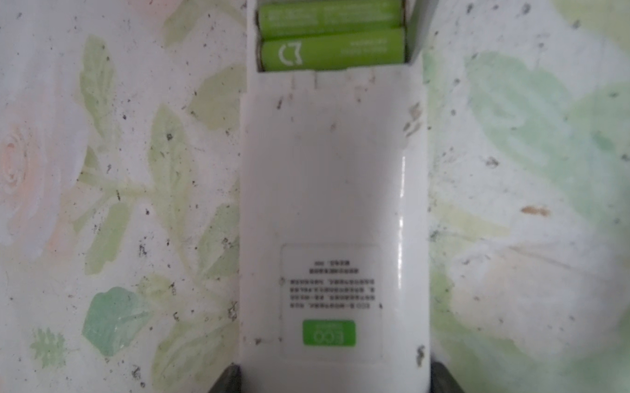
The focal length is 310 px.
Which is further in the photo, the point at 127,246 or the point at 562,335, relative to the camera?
the point at 127,246

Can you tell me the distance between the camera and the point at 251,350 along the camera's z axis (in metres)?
0.089

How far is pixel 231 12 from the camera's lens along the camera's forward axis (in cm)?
13.6

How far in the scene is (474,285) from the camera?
0.090 m

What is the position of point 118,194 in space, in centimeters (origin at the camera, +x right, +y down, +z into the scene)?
(-9.8, -0.1, 16.4)

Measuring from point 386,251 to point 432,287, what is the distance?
0.081 feet

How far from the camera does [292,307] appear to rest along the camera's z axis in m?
0.087

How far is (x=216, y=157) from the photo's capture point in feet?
0.448

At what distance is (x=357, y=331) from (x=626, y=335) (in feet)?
0.225

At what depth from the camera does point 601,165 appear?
78mm

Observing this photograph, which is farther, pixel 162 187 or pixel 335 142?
pixel 162 187

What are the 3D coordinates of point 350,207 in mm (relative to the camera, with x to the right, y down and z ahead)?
(10, 3, 86)

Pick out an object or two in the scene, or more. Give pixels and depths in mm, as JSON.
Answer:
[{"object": "white remote control", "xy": [331, 227], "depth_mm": 86}]

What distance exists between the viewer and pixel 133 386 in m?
0.154

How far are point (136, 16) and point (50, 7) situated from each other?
7.9 cm

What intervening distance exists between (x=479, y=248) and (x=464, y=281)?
0.034 feet

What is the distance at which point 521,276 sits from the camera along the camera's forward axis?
0.277ft

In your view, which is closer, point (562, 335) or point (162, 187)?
point (562, 335)
